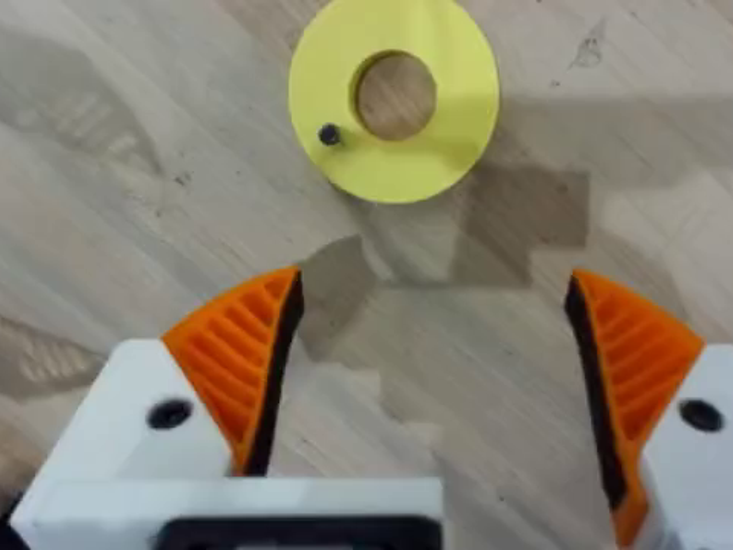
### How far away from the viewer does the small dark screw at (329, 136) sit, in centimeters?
24 centimetres

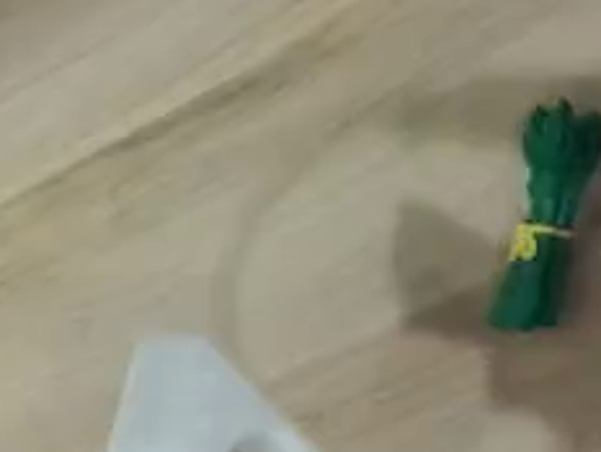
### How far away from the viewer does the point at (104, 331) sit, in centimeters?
48 centimetres

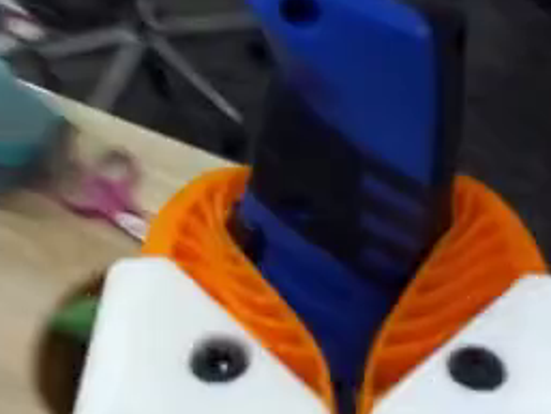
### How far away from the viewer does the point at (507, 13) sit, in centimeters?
246 centimetres

